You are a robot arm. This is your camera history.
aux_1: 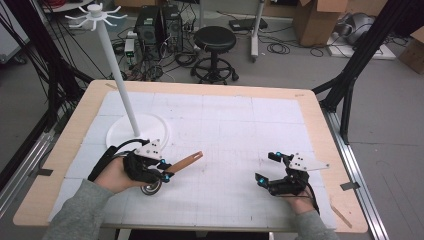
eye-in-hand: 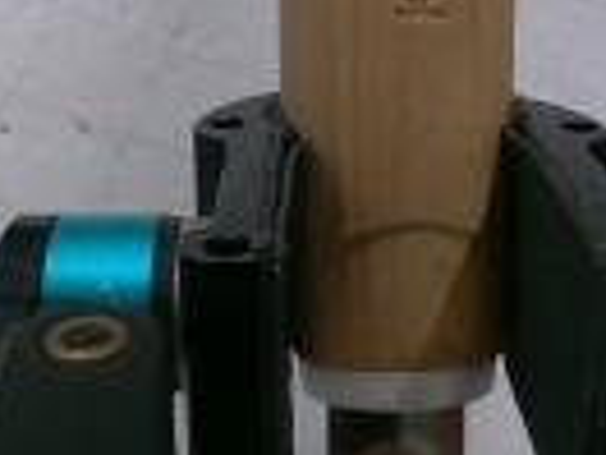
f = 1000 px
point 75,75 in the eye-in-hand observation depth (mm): 184
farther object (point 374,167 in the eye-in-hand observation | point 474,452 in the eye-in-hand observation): point 474,452 in the eye-in-hand observation
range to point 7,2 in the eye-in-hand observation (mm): 188
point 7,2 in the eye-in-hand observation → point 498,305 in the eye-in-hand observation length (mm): 132
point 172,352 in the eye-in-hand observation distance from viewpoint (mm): 71
